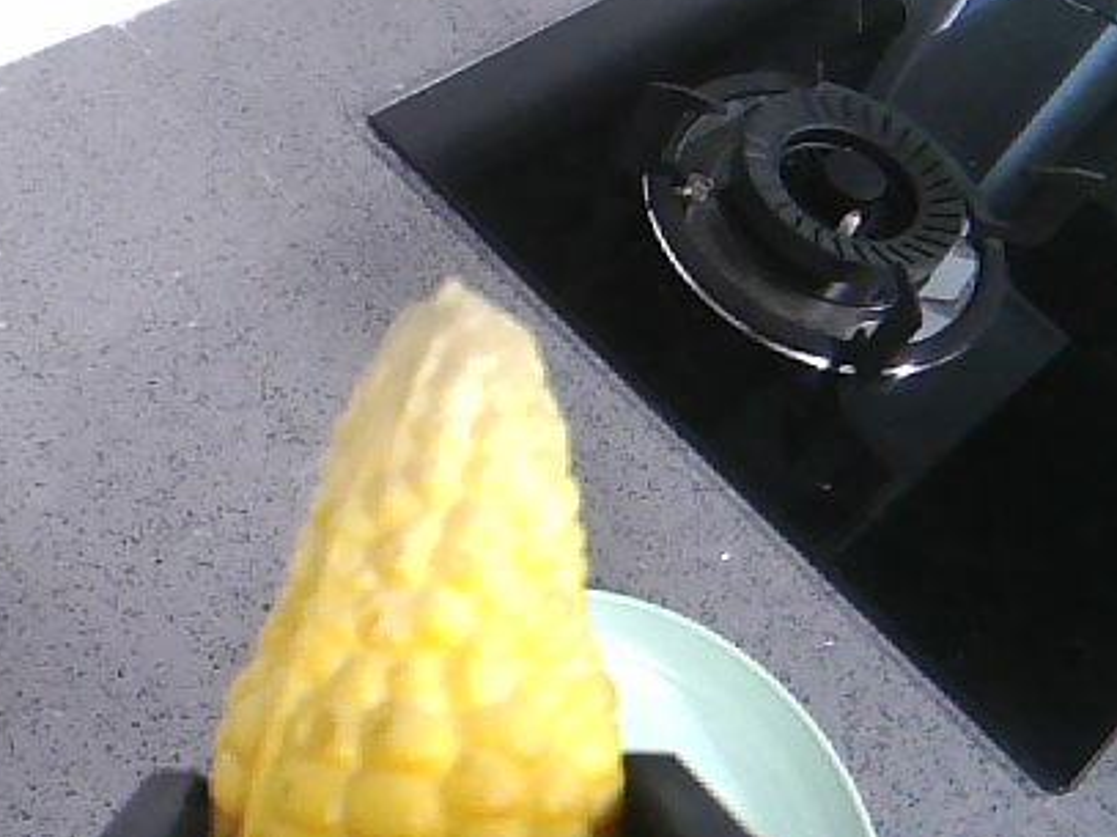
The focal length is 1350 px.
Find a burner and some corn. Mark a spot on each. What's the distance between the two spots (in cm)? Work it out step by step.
Burner: at (813, 215), depth ≈ 60.3 cm
Corn: at (418, 761), depth ≈ 9.8 cm
Difference in the image plane ≈ 22.8 cm
Depth difference = 60.3 - 9.8 = 50.5 cm
Straight-line distance = √(difference in the image plane² + depth difference²) = √(22.8² + 50.5²) = 55.4 cm
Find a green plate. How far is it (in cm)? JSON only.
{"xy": [698, 701], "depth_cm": 48.1}
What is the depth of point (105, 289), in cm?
53.3
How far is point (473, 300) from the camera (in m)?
0.11
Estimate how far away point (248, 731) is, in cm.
10.9
